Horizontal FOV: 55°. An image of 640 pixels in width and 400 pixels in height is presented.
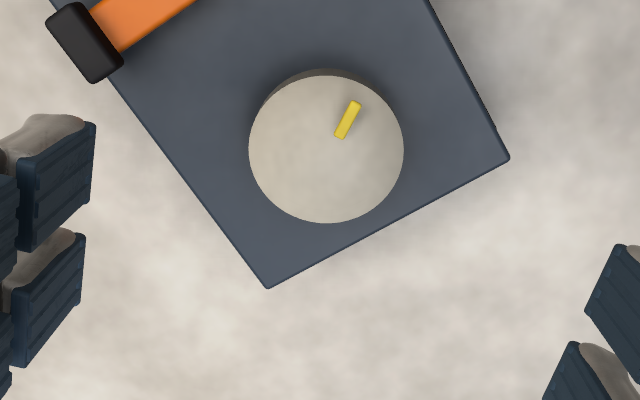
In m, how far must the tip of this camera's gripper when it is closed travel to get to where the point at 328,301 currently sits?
0.16

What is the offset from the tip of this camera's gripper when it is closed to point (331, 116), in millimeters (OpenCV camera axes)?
(-1, -45, 53)

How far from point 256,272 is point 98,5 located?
0.11 meters

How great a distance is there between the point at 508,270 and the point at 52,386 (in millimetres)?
247

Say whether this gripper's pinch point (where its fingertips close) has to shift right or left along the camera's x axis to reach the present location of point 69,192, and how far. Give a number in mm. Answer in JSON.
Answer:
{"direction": "left", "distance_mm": 57}

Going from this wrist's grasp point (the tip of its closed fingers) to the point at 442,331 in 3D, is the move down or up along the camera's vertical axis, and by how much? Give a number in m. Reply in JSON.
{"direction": "down", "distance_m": 0.049}

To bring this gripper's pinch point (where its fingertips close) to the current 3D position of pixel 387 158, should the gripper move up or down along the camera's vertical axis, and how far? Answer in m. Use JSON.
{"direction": "up", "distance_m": 0.031}

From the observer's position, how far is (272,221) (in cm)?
23.8

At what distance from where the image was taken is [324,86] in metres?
0.20

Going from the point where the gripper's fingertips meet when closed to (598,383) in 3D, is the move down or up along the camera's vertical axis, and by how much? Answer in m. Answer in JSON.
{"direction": "down", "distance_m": 0.024}

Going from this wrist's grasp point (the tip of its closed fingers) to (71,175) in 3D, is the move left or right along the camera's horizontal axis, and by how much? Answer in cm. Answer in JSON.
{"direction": "left", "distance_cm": 5.6}

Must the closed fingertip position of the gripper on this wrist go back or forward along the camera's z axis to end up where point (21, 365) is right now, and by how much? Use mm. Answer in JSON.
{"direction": "back", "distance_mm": 21}

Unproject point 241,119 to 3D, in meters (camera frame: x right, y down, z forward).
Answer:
(-0.029, -0.029, 0.222)

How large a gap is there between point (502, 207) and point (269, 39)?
0.14m

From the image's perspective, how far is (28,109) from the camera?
270 mm

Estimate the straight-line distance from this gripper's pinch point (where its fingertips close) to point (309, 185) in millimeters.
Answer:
65

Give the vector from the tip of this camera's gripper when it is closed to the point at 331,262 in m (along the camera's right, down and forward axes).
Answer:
(0.001, 0.013, 0.148)

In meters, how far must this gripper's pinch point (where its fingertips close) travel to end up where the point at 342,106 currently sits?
0.07

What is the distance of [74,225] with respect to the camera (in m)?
0.29

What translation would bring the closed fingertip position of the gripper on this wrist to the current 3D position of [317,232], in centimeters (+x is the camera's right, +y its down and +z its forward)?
(-0.5, -0.5, 9.1)
